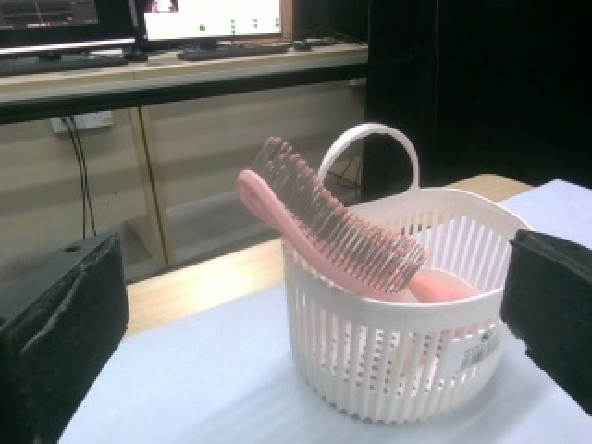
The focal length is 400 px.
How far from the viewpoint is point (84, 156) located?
1205mm

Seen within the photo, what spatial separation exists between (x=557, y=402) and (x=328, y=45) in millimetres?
1782

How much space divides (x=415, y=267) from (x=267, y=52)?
4.935 feet

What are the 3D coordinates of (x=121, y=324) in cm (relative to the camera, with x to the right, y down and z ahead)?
(-3.8, 2.2, 8.5)

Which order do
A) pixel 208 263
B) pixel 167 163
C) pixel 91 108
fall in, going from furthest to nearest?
pixel 167 163
pixel 91 108
pixel 208 263

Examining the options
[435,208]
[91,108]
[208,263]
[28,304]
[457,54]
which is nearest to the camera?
[28,304]

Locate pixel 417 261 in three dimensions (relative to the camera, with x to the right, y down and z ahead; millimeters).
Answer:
(64, 21, 219)

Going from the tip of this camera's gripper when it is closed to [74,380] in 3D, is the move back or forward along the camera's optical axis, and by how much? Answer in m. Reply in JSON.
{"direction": "back", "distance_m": 0.045}

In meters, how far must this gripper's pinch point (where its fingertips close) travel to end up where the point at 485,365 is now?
0.188

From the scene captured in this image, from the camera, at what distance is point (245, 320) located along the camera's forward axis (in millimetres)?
329

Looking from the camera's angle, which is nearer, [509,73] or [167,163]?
[509,73]

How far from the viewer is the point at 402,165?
1458 millimetres

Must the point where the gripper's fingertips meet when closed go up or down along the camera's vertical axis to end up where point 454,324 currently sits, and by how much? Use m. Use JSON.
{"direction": "down", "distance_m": 0.044}

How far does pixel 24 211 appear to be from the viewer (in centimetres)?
116.7

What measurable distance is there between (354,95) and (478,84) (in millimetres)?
582

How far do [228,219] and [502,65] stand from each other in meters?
1.142

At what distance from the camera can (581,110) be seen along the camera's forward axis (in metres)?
0.984

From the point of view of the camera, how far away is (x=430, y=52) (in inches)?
52.76

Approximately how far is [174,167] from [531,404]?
1328 millimetres

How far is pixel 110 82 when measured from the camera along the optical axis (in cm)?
115.1

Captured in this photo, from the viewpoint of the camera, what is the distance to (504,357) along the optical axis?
0.980ft

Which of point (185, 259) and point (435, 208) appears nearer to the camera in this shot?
point (435, 208)

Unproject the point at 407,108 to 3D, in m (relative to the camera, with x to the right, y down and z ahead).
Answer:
(0.386, -0.395, 1.414)

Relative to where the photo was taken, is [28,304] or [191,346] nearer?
[28,304]

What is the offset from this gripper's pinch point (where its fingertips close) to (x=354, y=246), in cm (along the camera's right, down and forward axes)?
(2.4, 0.4, 8.0)

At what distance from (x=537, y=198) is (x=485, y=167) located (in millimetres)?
827

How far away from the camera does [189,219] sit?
5.486ft
